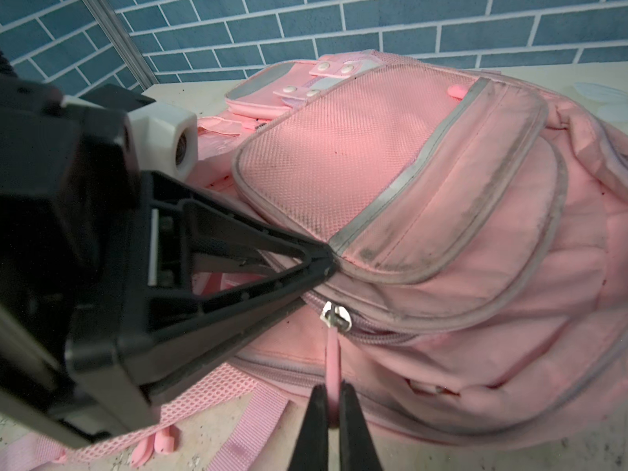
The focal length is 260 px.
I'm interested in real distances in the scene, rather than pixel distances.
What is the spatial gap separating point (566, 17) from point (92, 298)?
54.1 cm

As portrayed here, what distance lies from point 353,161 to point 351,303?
0.091 meters

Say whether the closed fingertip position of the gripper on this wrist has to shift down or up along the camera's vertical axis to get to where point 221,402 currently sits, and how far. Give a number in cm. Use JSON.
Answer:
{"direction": "down", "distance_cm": 6.1}

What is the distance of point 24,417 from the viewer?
0.246ft

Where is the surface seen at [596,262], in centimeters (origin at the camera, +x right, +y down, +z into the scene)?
(18.1, 1.6, 15.9)

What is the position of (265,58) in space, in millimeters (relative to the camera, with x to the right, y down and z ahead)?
(-97, -337, 559)

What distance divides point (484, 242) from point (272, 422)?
0.173 metres

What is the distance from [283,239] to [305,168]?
0.193 ft

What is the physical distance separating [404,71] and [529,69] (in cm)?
24.9

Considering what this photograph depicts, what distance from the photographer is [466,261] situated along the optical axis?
5.76 inches

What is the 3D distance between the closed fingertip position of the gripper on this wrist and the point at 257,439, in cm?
11.5

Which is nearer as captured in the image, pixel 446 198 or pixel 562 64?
pixel 446 198

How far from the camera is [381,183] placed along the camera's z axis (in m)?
0.157

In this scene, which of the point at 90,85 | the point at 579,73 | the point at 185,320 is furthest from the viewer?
the point at 90,85

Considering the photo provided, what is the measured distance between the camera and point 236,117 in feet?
1.153

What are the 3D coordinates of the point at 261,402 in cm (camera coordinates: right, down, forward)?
(-3.6, 11.0, 18.5)

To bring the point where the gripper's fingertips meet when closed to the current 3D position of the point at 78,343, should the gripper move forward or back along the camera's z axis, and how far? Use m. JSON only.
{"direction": "back", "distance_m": 0.028}

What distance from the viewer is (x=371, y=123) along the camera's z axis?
0.625ft

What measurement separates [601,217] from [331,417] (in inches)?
9.36

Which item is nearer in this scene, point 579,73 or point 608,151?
point 608,151

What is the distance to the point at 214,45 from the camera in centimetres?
58.7

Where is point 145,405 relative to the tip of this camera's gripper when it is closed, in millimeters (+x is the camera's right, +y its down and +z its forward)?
(-59, -3, -8)

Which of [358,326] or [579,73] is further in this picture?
[579,73]

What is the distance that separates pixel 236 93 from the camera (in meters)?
0.373

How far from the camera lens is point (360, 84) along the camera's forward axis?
0.715ft

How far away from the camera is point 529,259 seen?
0.142 meters

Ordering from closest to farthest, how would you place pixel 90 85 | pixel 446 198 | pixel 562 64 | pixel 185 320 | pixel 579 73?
pixel 185 320
pixel 446 198
pixel 579 73
pixel 562 64
pixel 90 85
